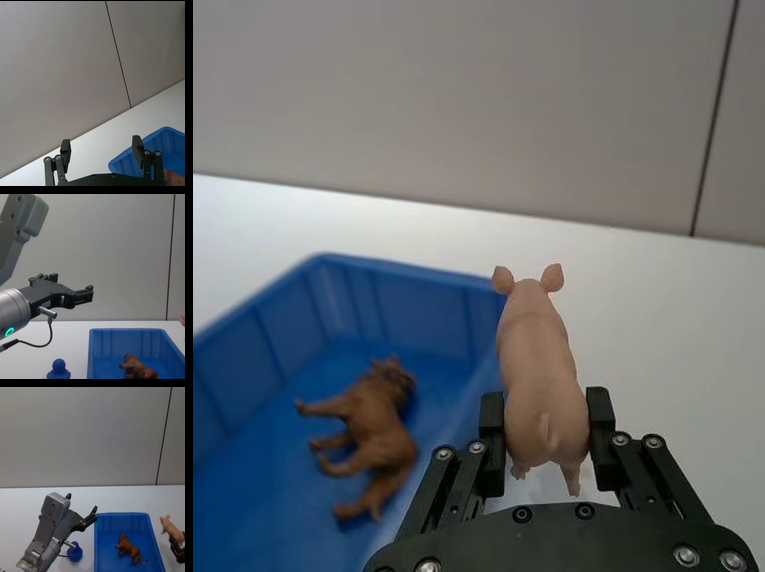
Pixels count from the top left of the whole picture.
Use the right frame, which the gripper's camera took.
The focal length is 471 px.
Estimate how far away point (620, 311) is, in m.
0.412
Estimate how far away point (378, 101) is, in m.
0.565
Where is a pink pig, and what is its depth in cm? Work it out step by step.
Location: (537, 358)
Edge pixels: (504, 384), (576, 377)
Size in pixels = sqrt((576 - 504)^2 + (384 - 377)^2) = 72 px
Physical size ≈ 2.6 cm
Depth = focal length * physical size / size in pixels = 471 * 2.6 / 72 = 17.0 cm
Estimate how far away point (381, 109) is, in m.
0.569
